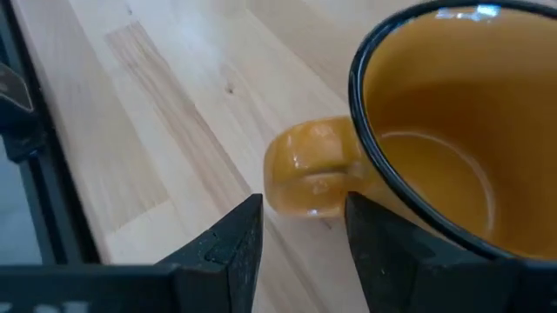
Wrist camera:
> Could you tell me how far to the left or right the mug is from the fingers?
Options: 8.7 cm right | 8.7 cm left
8.7 cm right
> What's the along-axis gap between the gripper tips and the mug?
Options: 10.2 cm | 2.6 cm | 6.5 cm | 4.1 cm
6.5 cm
